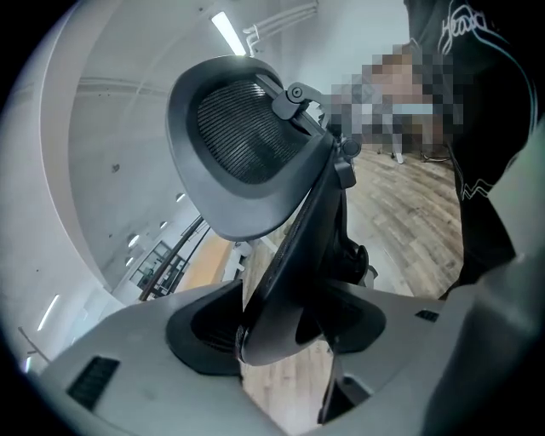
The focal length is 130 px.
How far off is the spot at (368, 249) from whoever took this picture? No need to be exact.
About 99 cm
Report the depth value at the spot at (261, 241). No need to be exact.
About 228 cm
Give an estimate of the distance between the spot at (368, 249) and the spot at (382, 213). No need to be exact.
About 47 cm
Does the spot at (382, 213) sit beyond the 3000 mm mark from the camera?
No
